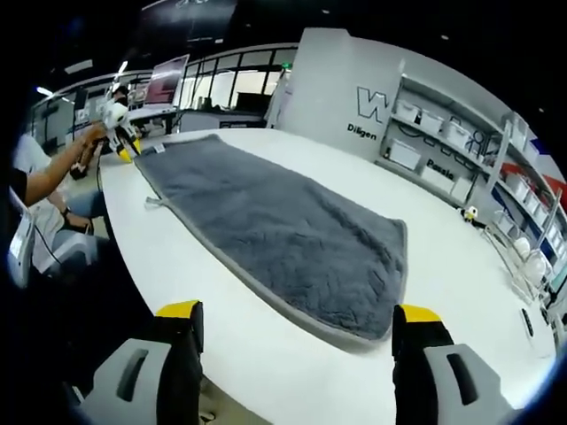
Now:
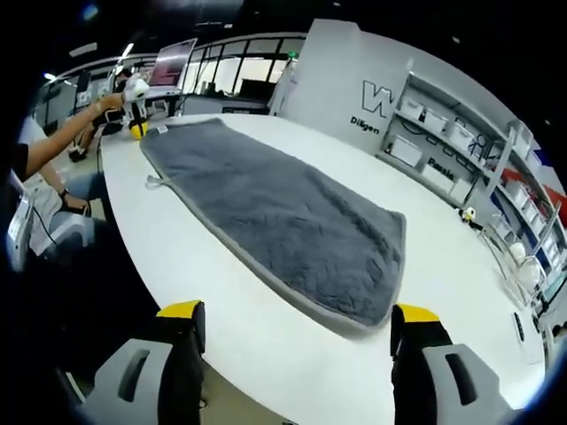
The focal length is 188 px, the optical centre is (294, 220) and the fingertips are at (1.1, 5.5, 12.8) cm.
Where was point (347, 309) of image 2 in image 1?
[349, 325]
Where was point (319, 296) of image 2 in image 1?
[321, 313]
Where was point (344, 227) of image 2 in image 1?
[344, 240]
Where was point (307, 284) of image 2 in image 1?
[309, 302]
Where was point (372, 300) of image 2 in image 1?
[375, 313]
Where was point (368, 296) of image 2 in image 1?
[371, 309]
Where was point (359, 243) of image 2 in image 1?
[360, 255]
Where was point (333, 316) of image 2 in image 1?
[336, 332]
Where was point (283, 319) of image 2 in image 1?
[285, 338]
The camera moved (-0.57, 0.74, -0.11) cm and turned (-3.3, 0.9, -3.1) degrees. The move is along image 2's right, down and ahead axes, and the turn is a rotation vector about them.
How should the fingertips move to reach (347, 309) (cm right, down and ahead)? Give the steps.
Match in image 1: (349, 325)
Lens distortion: too large to triangulate
Estimated depth ≈ 16.5 cm
Right of the camera ≈ 5.2 cm
Down from the camera ≈ 8.8 cm
From the fingertips = (right, down, depth) - fingertips = (5.2, 8.8, 16.5) - (1.1, 5.5, 12.8) = (4.1, 3.3, 3.7) cm
Between the fingers? no
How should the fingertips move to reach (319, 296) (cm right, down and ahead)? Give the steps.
Match in image 1: (321, 313)
Lens distortion: small
Without the rotation = (321, 313) rotated by (3.3, -0.9, 3.1) degrees = (313, 301)
Shift in x = 313 - 319 = -6 px, too small to triangulate
Estimated depth ≈ 17.3 cm
Right of the camera ≈ 2.5 cm
Down from the camera ≈ 7.4 cm
From the fingertips = (right, down, depth) - fingertips = (2.5, 7.4, 17.3) - (1.1, 5.5, 12.8) = (1.4, 1.9, 4.5) cm
Between the fingers? no
